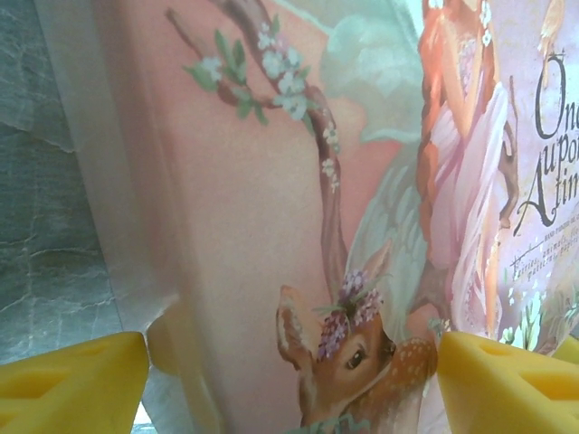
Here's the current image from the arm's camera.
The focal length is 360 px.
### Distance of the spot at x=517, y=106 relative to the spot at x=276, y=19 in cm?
8.2 cm

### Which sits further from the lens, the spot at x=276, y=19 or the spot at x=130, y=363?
The spot at x=130, y=363

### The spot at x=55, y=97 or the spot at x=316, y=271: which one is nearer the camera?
The spot at x=316, y=271

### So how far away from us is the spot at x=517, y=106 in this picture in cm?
10.0 cm

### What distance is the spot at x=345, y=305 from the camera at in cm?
6.8 cm

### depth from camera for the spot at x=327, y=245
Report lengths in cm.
6.4 cm

